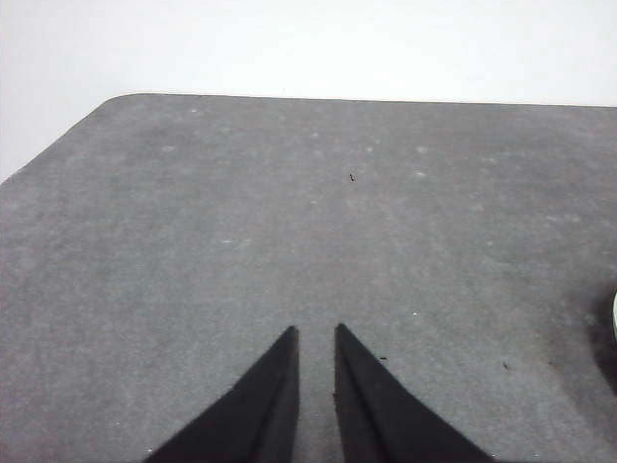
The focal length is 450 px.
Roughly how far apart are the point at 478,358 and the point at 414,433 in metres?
0.222

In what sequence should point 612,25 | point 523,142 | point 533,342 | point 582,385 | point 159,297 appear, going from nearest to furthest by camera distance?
1. point 582,385
2. point 533,342
3. point 159,297
4. point 523,142
5. point 612,25

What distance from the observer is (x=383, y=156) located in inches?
20.81

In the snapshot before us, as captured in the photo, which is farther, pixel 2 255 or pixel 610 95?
pixel 610 95

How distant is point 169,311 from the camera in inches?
11.86

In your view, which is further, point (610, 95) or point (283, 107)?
point (610, 95)

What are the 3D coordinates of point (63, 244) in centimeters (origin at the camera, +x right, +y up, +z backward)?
(-19.4, -1.1, -36.3)

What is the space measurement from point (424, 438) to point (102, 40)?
0.737m

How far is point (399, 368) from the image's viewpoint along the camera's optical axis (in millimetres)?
264

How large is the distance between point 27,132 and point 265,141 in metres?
0.433

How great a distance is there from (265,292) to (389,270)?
0.317 ft

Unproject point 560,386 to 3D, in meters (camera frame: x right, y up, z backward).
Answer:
(0.144, -0.089, -0.256)

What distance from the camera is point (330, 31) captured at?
0.661 meters

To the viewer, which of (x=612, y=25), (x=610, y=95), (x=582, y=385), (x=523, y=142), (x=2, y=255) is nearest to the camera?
(x=582, y=385)

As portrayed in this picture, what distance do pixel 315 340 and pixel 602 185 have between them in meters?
0.387

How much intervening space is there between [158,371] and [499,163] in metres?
0.434

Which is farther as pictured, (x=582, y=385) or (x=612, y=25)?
(x=612, y=25)

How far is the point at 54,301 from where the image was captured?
0.307 meters

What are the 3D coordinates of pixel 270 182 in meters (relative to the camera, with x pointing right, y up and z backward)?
(-0.039, 0.051, -0.465)

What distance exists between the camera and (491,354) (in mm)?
274

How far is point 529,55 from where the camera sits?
0.686m

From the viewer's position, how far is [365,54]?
68.1 centimetres

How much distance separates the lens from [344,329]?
116mm
